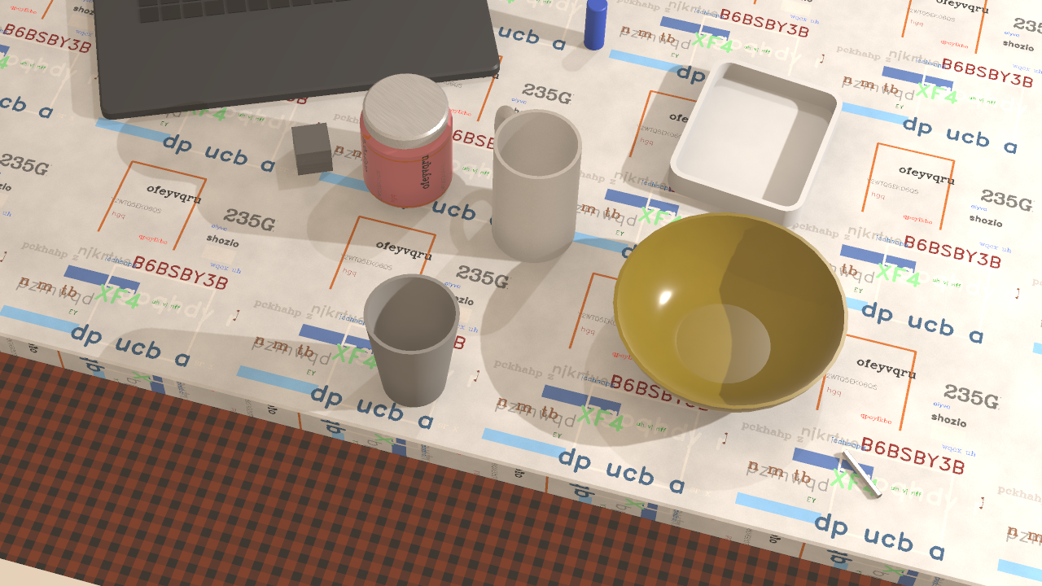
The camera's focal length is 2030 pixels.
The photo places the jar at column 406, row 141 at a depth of 1.60 m.
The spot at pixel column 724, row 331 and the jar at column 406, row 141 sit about 0.29 m from each other.
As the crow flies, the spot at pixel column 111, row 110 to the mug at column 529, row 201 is 0.38 m.
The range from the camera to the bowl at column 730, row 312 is 1.62 m.
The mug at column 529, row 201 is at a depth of 1.58 m.
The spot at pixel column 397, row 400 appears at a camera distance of 1.57 m.
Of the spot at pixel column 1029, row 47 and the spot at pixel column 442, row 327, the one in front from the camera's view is the spot at pixel column 442, row 327.
